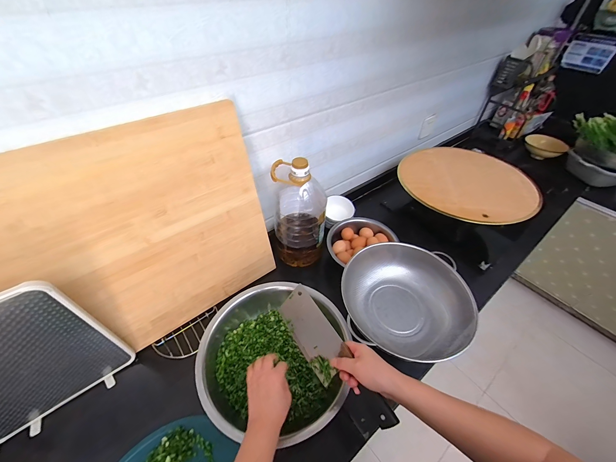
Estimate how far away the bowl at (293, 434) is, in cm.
63.7
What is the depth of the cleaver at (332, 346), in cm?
49.6
